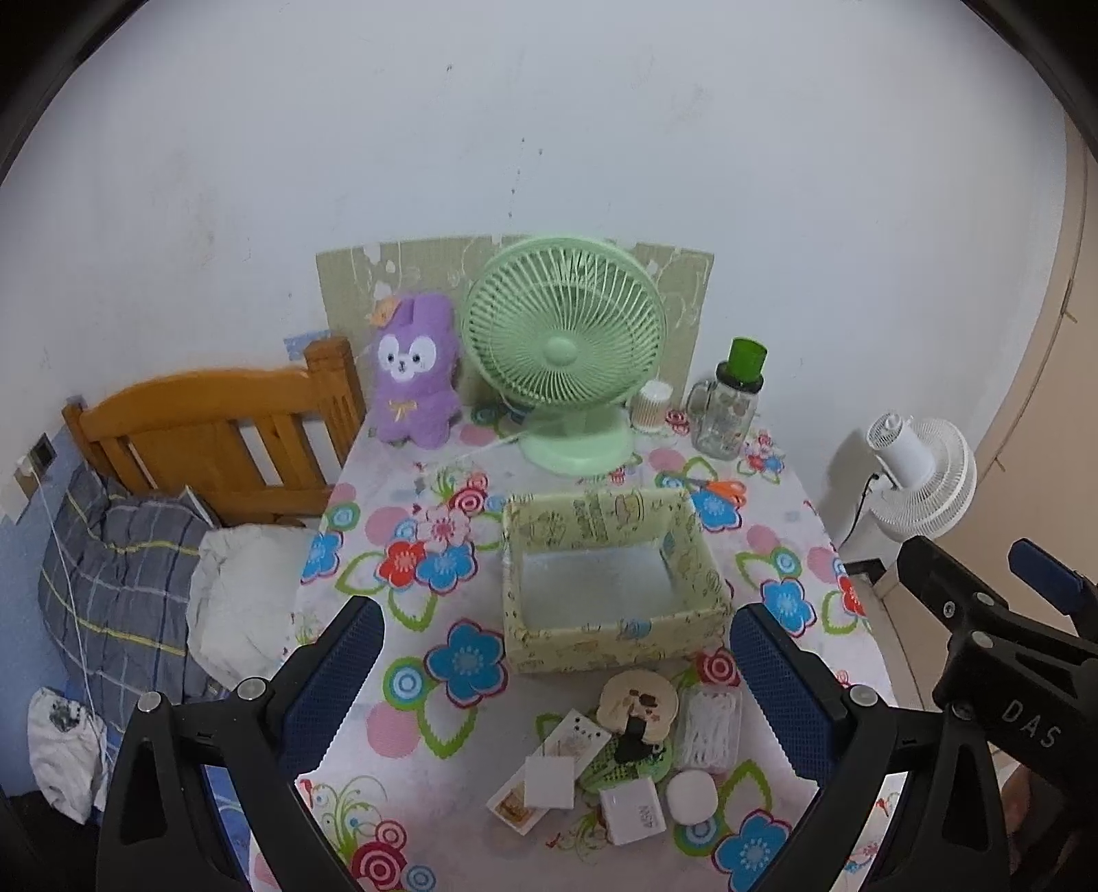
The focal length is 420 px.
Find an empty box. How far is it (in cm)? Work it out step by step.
Location: (611, 584)
Opposite edges: (605, 486), (622, 666)
Apparent size = √((622 − 605)² + (666 − 486)²) = 181 px
Physical size ≈ 18.0 cm
Depth = focal length × physical size ÷ apparent size = 420 × 18.0 ÷ 181 = 41.8 cm
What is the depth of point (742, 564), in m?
0.48
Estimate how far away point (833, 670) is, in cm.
37.3
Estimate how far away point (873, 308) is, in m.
0.58
